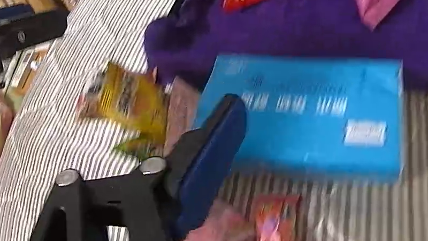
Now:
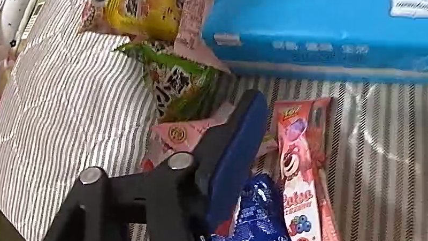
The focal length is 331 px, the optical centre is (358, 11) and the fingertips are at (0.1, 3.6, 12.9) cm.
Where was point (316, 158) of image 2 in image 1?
out of view
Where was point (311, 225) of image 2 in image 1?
out of view
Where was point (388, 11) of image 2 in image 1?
[342, 140]
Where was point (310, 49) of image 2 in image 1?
[278, 165]
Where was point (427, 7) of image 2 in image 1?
[377, 133]
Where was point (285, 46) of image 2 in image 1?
[258, 162]
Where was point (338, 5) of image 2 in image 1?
[300, 131]
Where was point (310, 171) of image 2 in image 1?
out of view
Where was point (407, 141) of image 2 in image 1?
[364, 230]
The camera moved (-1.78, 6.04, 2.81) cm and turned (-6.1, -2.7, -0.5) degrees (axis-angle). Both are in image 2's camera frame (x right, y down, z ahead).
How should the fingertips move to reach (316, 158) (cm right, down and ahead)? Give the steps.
Same point in image 1: out of view, so can't triangulate
Estimated depth ≈ 16.9 cm
Right of the camera ≈ -2.3 cm
Down from the camera ≈ 8.1 cm
Offset = (right, down, depth) - fingertips = (-2.3, 8.1, 16.9) - (0.1, 3.6, 12.9) = (-2.4, 4.5, 4.0) cm
Would closing now pinch that exact spot? no
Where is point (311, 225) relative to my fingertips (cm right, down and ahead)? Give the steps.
Same point in image 1: out of view, so can't triangulate
Estimated depth ≈ 13.4 cm
Right of the camera ≈ -2.3 cm
Down from the camera ≈ 10.3 cm
Offset = (right, down, depth) - fingertips = (-2.3, 10.3, 13.4) - (0.1, 3.6, 12.9) = (-2.4, 6.7, 0.5) cm
Would closing now pinch that exact spot? no
